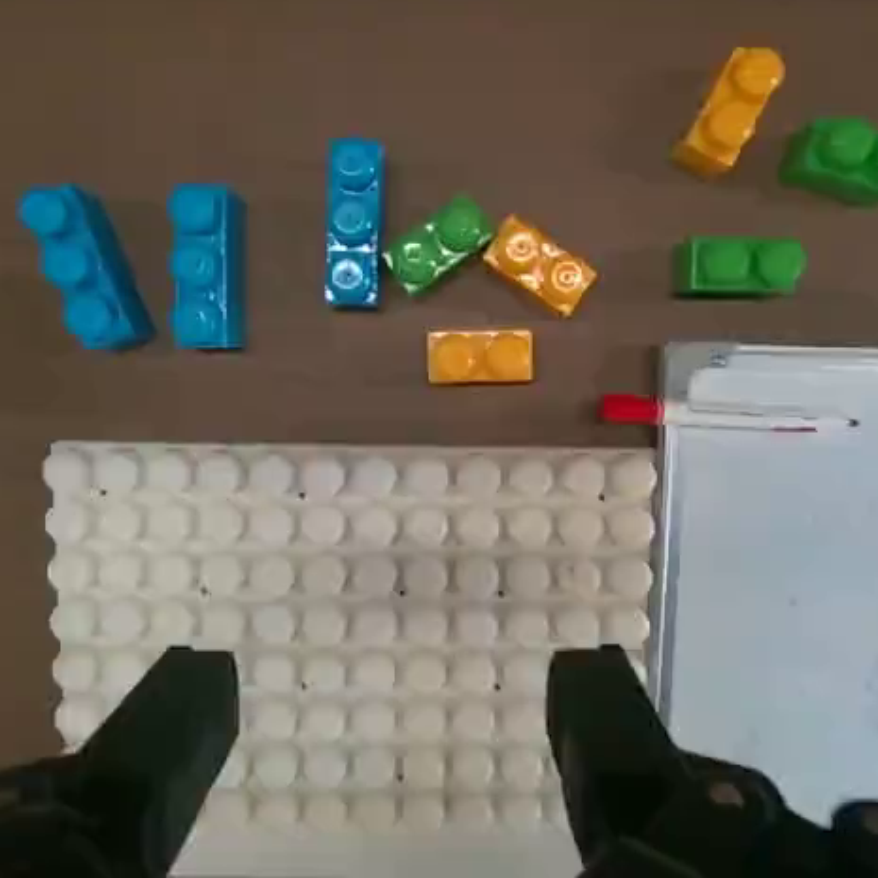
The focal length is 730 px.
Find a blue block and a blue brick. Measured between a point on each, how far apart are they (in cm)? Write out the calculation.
Blue block: at (84, 263), depth ≈ 41.6 cm
Blue brick: at (355, 159), depth ≈ 41.0 cm
Gap across the image ≈ 16.7 cm
Depth gap = 41.6 − 41.0 = 0.6 cm
Straight-line distance = √(gap across the image² + depth gap²) = √(16.7² + 0.6²) = 16.7 cm
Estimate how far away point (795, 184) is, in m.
0.457
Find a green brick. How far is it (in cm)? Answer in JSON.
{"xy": [839, 159], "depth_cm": 41.5}
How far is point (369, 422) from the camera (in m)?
0.479
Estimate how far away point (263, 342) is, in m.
0.474
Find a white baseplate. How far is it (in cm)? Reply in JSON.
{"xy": [389, 590], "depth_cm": 45.1}
